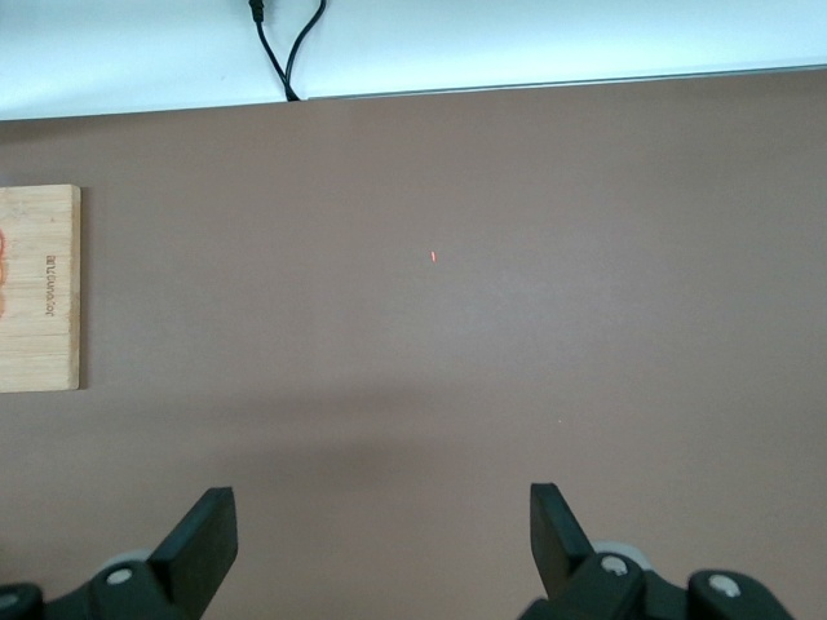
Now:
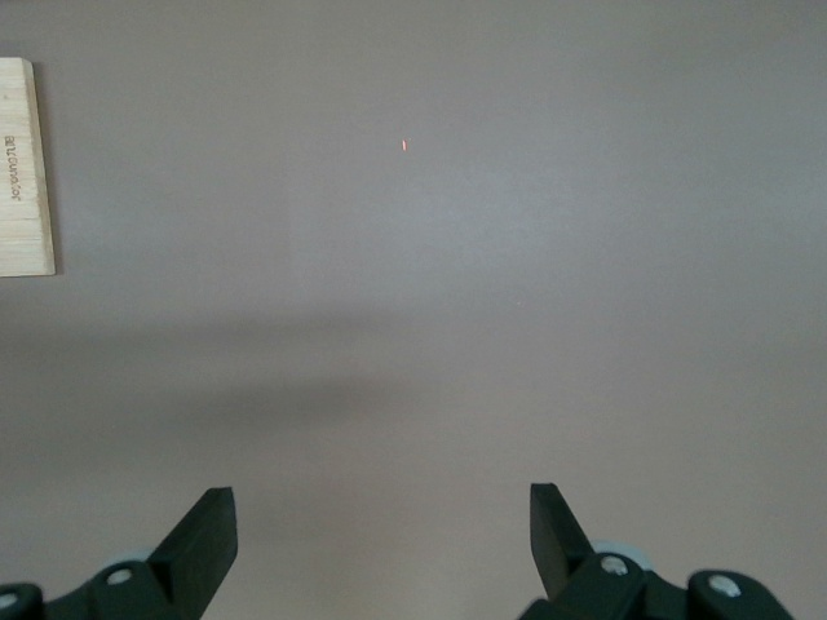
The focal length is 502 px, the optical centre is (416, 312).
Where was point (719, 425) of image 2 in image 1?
[808, 568]
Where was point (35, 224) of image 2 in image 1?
[64, 339]
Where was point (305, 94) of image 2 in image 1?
[334, 209]
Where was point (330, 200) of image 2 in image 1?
[357, 313]
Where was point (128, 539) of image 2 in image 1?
out of view
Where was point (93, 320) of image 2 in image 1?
[111, 437]
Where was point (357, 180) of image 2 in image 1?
[385, 292]
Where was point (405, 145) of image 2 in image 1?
[434, 256]
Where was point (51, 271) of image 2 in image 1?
[74, 386]
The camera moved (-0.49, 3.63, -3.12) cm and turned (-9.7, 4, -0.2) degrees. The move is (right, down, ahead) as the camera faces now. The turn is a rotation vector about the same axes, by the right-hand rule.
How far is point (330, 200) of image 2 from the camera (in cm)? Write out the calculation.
Match in image 1: (357, 313)
Lens distortion: small
With the camera's turn undone = (357, 313) rotated by (9.7, -4, 0.2) degrees = (320, 226)
Disparity in y = 226 − 200 = 26 px
Pixels from centre = 226 − 312 = -86 px
Depth = (focal length × move down − pixels from centre × move ahead) ÷ disparity = (502 × 3.63 − (-86) × (-3.12)) ÷ 26 = (1822.26 − 268.32) ÷ 26 = 1553.94 ÷ 26 = 59.8 cm
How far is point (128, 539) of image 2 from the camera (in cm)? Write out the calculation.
Match in image 1: out of view, so can't triangulate
Depth by eye ≈ 62.0 cm
